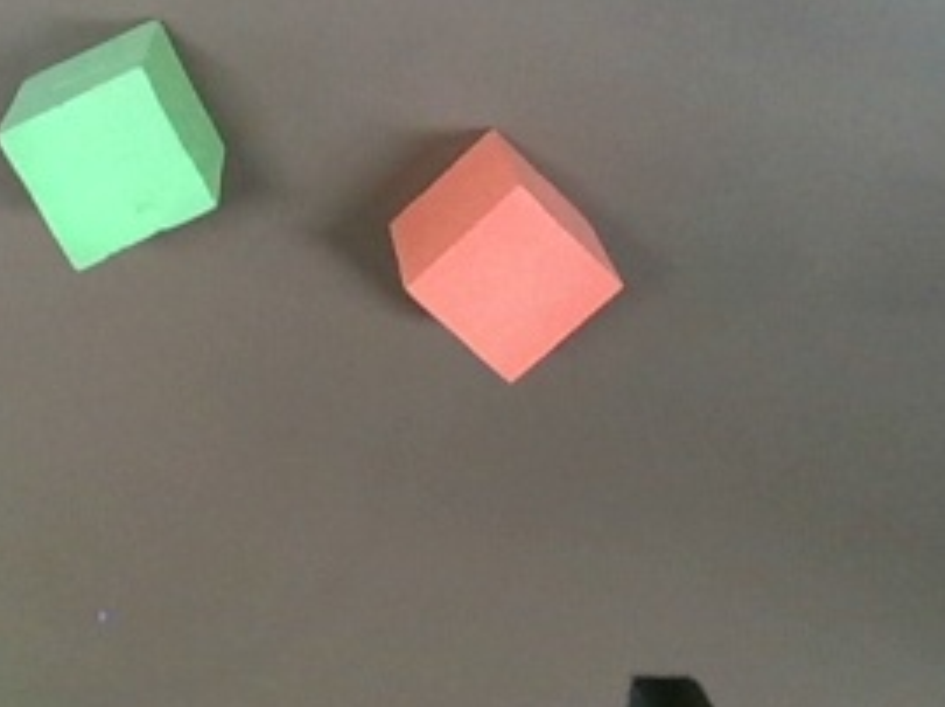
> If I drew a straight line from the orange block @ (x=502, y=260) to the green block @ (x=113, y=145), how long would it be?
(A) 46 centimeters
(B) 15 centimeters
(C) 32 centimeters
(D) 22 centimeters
(B) 15 centimeters
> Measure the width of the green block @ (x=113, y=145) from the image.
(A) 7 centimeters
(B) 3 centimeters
(A) 7 centimeters
